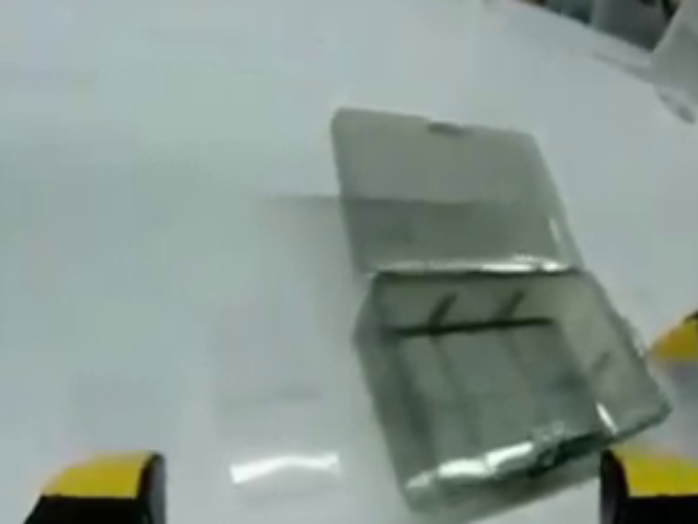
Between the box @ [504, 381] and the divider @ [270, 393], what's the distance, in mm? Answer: 142
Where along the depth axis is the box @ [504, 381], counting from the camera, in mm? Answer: 287
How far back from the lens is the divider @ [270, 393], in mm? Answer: 246
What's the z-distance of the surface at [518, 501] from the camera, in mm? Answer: 233
